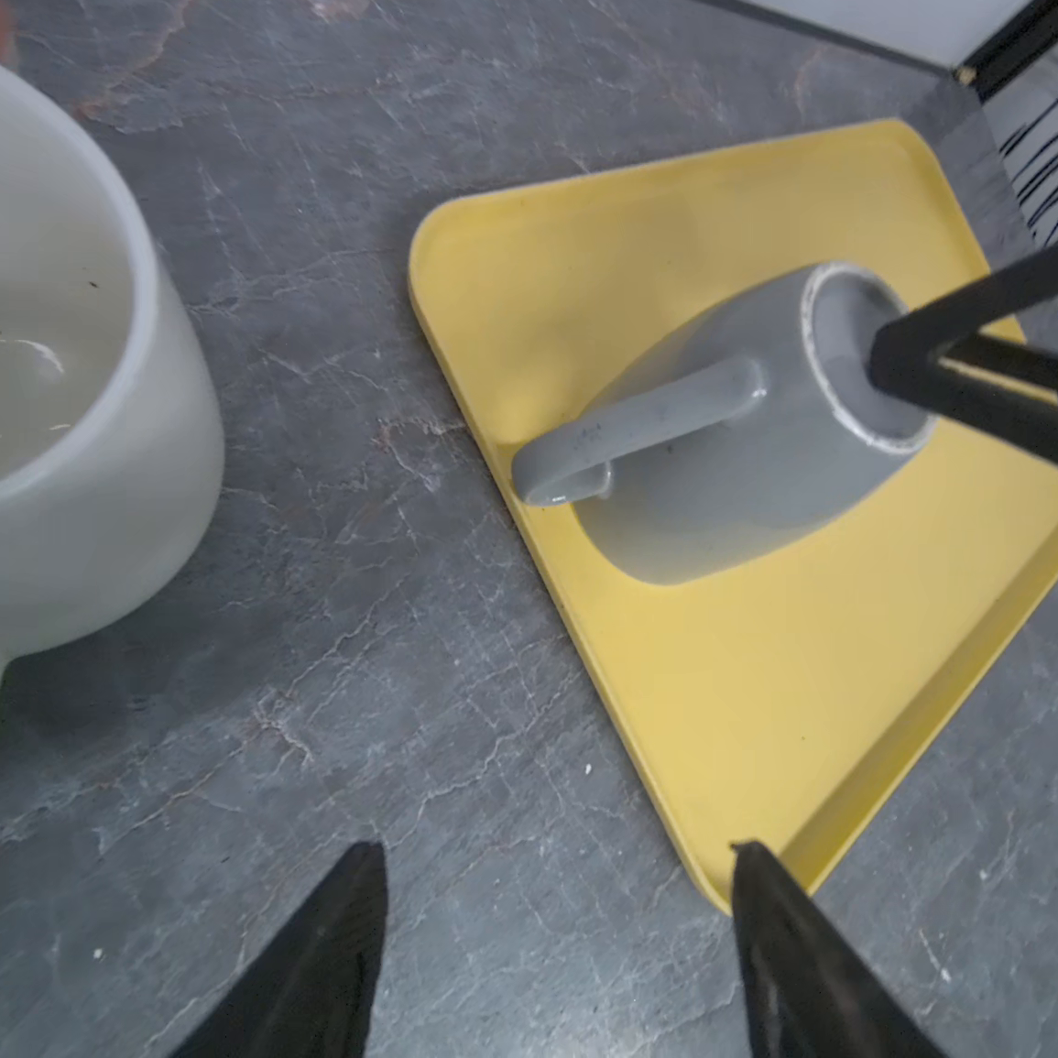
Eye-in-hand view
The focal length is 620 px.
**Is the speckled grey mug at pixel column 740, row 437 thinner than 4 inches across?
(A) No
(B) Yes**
B

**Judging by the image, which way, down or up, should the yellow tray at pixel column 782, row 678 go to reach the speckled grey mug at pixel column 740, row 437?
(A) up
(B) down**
A

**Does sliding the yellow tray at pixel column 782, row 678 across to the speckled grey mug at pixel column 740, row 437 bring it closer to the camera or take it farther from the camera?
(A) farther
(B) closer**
B

